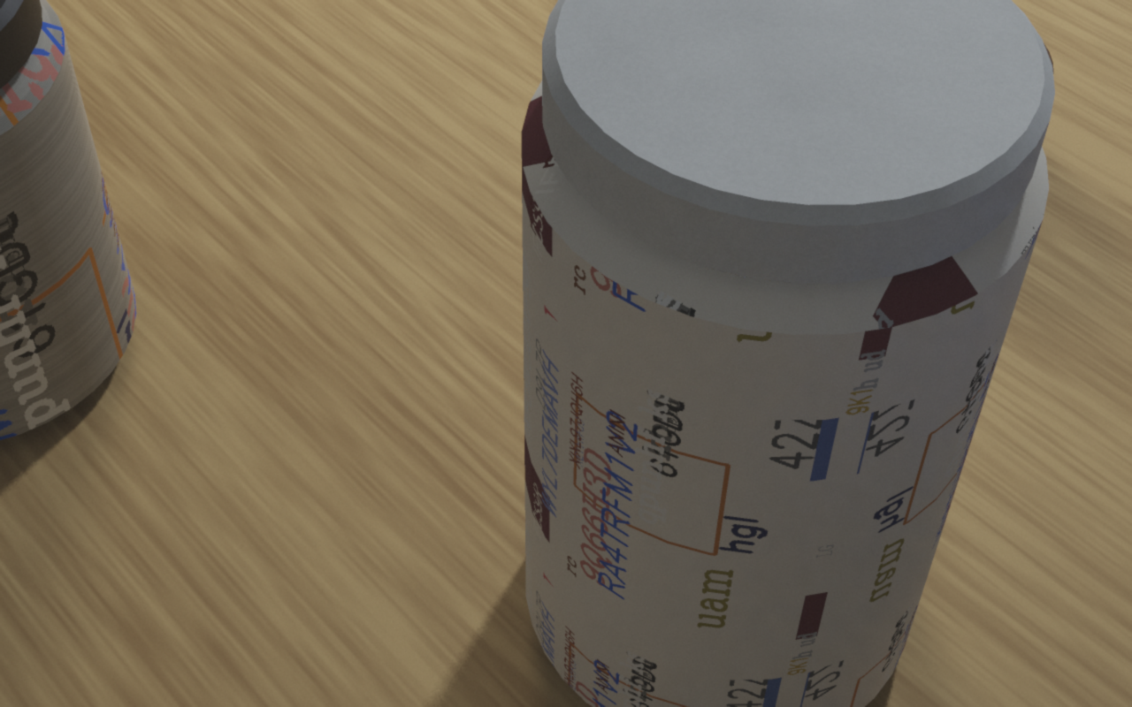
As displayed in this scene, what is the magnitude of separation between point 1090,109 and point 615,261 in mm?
285

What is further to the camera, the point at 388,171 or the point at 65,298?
the point at 388,171

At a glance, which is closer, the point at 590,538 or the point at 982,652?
the point at 590,538

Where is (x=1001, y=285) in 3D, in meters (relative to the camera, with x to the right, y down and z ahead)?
(0.065, -0.010, 0.232)

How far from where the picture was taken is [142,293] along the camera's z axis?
0.406 meters

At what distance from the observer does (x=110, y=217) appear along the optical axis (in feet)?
1.210

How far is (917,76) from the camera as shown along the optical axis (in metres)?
0.230

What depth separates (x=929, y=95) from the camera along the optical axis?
227 mm

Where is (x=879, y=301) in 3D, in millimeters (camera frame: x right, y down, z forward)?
(45, -7, 222)

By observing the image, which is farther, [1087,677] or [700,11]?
[1087,677]

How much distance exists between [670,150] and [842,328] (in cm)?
3.5

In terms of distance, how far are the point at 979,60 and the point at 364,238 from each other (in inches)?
8.76

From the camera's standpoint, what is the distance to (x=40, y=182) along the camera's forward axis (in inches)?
13.00

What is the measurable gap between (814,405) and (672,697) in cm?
9.0

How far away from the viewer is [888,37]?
0.237 metres

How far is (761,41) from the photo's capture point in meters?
0.235

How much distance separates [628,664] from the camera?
29.8 centimetres

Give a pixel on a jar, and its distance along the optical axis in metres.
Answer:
[762,329], 0.222 metres
